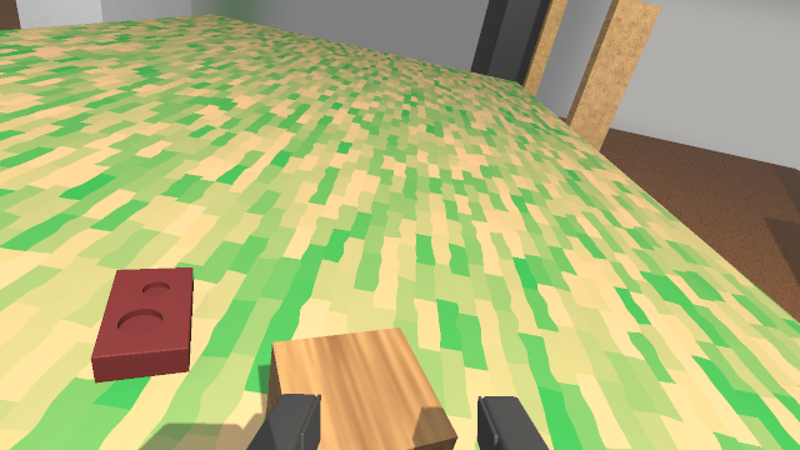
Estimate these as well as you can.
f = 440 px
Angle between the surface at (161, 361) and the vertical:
0°
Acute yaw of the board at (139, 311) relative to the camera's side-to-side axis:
69°
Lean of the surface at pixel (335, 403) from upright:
90°
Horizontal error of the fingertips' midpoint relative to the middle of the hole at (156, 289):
17 centimetres
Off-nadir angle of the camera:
63°
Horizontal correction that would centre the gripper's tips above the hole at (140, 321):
15 centimetres
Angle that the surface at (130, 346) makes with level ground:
1°
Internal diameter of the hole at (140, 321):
2 centimetres
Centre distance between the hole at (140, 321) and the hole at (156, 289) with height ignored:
3 centimetres
